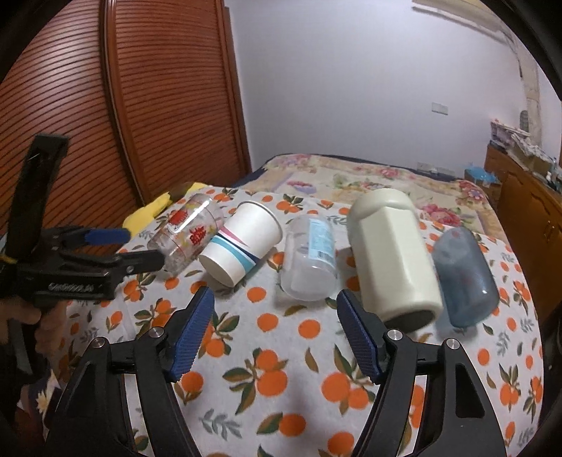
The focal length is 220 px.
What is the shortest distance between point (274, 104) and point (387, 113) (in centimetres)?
109.6

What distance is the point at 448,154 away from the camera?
1.457 m

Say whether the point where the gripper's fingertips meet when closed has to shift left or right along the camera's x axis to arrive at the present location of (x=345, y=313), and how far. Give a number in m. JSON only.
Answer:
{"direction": "right", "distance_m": 0.035}

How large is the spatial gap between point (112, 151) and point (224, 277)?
71.4 centimetres

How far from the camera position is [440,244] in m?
0.192

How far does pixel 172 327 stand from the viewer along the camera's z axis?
7.9cm

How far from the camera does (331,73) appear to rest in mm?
1498

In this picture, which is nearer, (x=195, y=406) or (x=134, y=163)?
(x=195, y=406)

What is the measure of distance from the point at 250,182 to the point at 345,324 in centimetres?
99.2

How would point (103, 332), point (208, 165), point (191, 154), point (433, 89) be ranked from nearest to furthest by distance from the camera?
point (103, 332) < point (191, 154) < point (208, 165) < point (433, 89)

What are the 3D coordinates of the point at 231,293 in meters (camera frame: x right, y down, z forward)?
(-0.049, 0.067, 0.232)

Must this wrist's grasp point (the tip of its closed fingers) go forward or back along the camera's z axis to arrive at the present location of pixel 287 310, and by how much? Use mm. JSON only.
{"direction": "forward", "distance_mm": 79}

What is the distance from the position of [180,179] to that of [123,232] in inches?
28.97

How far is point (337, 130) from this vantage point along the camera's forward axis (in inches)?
72.06

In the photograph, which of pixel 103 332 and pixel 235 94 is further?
pixel 235 94

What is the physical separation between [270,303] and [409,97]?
2.053 m

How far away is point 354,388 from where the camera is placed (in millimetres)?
136

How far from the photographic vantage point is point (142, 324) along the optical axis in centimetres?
19.7

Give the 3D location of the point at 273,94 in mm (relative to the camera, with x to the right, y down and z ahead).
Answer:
(-20, -1380, 1827)

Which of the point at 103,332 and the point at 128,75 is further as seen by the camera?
the point at 128,75

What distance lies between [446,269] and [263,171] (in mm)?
1092

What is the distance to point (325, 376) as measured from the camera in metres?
0.150

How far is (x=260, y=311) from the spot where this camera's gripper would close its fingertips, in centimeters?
9.3

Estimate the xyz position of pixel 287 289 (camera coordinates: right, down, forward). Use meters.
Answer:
(0.013, 0.055, 0.208)

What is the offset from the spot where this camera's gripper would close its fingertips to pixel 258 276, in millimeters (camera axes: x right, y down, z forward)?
(-21, 13, 119)

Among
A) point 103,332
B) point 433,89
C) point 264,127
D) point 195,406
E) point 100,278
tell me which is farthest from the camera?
point 264,127

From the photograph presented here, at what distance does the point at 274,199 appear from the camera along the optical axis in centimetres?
38.5
